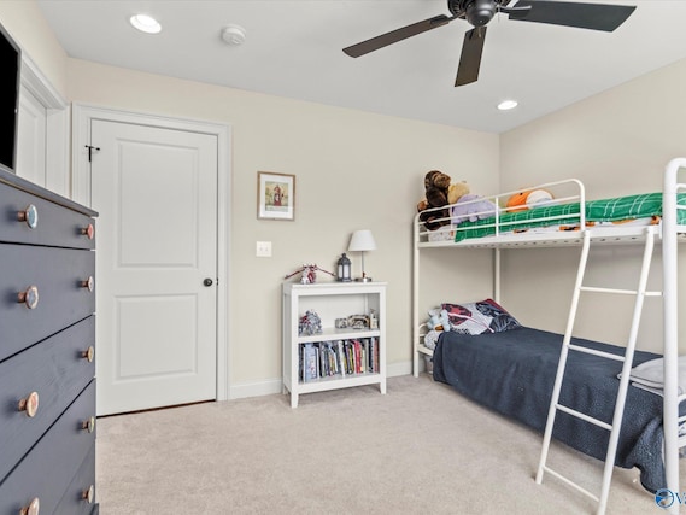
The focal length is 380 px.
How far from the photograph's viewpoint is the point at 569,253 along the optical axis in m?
3.23

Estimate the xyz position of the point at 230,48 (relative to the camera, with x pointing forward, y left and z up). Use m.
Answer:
(2.36, 0.69, 1.28)

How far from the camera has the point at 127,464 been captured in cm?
197

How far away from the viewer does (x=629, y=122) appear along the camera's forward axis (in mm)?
2763

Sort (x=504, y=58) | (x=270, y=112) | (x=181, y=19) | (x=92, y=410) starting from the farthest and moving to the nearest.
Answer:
(x=270, y=112) > (x=504, y=58) > (x=181, y=19) > (x=92, y=410)

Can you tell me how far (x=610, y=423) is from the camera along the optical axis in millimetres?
1897

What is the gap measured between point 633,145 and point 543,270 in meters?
1.19

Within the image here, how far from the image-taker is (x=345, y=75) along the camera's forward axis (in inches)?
106

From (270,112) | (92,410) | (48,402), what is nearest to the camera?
(48,402)

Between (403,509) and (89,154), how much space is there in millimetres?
2748

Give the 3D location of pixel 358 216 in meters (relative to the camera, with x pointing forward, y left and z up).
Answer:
(3.32, -0.14, 0.35)

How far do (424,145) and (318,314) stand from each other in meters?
1.85

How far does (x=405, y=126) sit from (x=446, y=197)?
797 millimetres

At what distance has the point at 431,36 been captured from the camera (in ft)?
7.24

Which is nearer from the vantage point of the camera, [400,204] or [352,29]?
[352,29]

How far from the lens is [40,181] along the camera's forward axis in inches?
91.1

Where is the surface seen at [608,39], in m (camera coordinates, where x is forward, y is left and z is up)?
(2.24, -1.55, 1.27)

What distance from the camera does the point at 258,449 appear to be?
6.99 feet

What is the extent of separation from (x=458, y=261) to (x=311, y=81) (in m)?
2.11

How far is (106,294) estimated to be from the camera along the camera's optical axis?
257 cm

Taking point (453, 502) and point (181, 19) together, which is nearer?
point (453, 502)

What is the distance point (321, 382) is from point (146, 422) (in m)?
1.17

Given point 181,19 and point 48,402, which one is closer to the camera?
point 48,402
